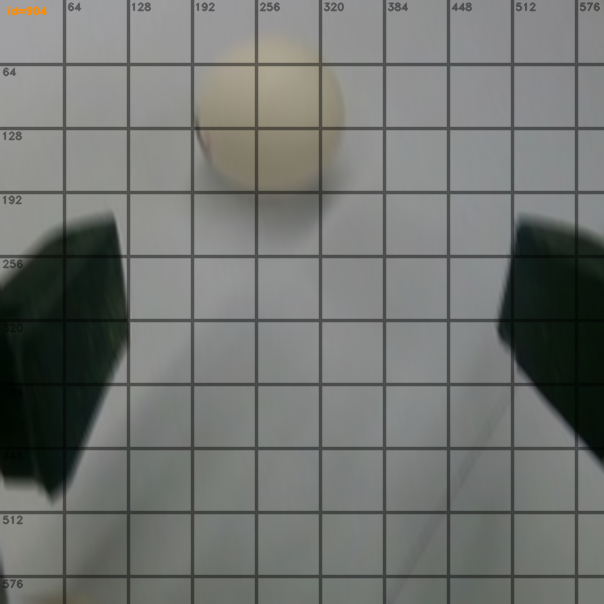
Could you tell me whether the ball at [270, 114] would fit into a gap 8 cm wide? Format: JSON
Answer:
{"result": true}
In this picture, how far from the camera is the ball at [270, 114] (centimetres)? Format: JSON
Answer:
{"result_cm": 12.9}
